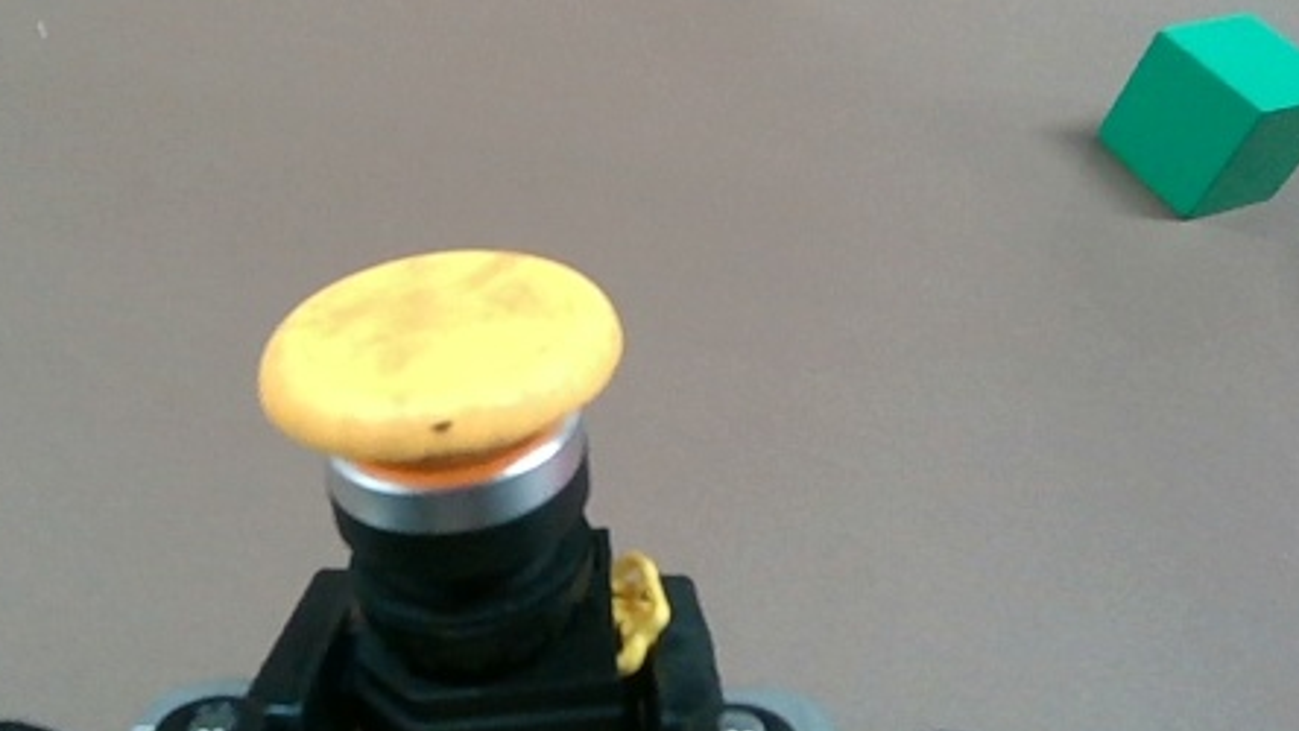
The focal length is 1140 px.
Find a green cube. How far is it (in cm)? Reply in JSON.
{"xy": [1224, 103], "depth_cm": 37.6}
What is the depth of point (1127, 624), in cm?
28.0
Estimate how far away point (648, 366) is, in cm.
31.3
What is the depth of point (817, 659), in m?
0.260
